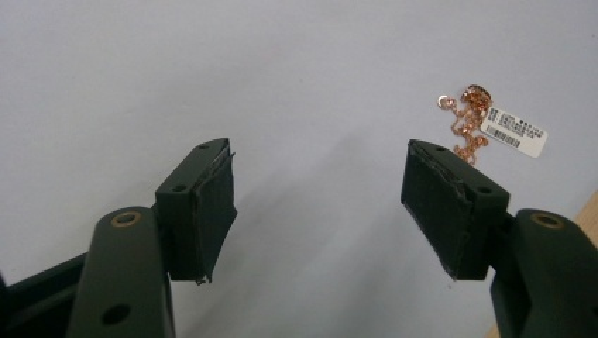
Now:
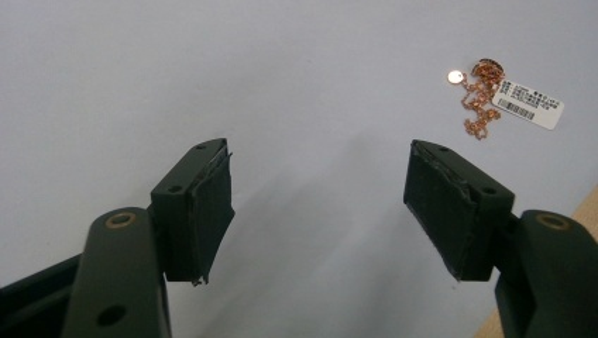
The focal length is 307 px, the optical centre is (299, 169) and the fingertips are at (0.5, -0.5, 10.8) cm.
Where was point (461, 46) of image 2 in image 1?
[451, 71]
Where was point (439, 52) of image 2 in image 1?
[430, 76]
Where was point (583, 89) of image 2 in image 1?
[564, 120]
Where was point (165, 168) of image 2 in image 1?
[160, 167]
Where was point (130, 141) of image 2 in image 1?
[123, 139]
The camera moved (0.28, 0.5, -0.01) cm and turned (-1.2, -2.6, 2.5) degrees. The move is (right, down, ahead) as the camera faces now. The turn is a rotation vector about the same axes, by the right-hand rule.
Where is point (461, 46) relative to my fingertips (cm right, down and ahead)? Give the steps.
Match in image 1: (451, 71)
Lens distortion: small
Without the rotation = (451, 71) rotated by (1.2, 2.6, -2.5) degrees = (465, 54)
Disparity in y = 54 - 46 = 8 px, too small to triangulate
Depth ≈ 16.1 cm
Right of the camera = (x - centre x) · depth / focal length = (461 - 299) · 16.1 / 307 = 8.5 cm
Down from the camera = (y - centre y) · depth / focal length = (46 - 169) · 16.1 / 307 = -6.5 cm
Offset = (right, down, depth) - fingertips = (8.5, -6.5, 16.1) - (0.5, -0.5, 10.8) = (8.0, -6.0, 5.3) cm
Between the fingers? no
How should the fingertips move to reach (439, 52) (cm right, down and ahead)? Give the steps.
Match in image 1: (430, 76)
Lens distortion: small
Without the rotation = (430, 76) rotated by (1.2, 2.6, -2.5) degrees = (443, 61)
Disparity in y = 61 - 52 = 9 px, too small to triangulate
Depth ≈ 15.9 cm
Right of the camera = (x - centre x) · depth / focal length = (439 - 299) · 15.9 / 307 = 7.3 cm
Down from the camera = (y - centre y) · depth / focal length = (52 - 169) · 15.9 / 307 = -6.1 cm
Offset = (right, down, depth) - fingertips = (7.3, -6.1, 15.9) - (0.5, -0.5, 10.8) = (6.8, -5.6, 5.1) cm
Between the fingers? no
